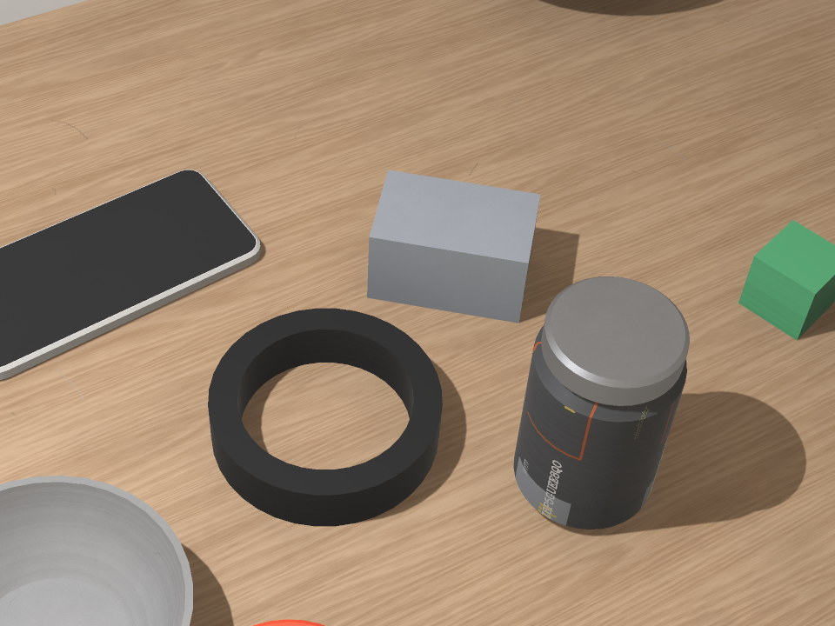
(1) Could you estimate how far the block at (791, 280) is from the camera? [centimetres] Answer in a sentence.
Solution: The camera's distance to the block at (791, 280) comes out to 66.4 cm.
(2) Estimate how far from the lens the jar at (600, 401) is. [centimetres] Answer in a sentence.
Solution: The estimated depth of the jar at (600, 401) from the camera is 54.0 cm.
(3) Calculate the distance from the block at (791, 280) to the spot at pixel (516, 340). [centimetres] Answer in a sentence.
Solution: The straight-line distance between the block at (791, 280) and the spot at pixel (516, 340) is 13.1 cm.
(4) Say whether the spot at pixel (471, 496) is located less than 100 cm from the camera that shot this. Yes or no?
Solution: Yes.
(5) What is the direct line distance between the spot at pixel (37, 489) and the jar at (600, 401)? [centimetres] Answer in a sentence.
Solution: Measured in 3D, the distance from the spot at pixel (37, 489) to the jar at (600, 401) is 22.5 cm.
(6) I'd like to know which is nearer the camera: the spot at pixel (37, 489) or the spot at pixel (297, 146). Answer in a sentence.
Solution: In the depth comparison of the spot at pixel (37, 489) and the spot at pixel (297, 146), the closer one is the spot at pixel (37, 489).
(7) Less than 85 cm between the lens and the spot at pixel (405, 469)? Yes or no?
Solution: Yes.
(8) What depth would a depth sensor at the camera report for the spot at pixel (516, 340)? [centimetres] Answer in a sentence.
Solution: The camera sees the spot at pixel (516, 340) at a depth of 67.6 cm.
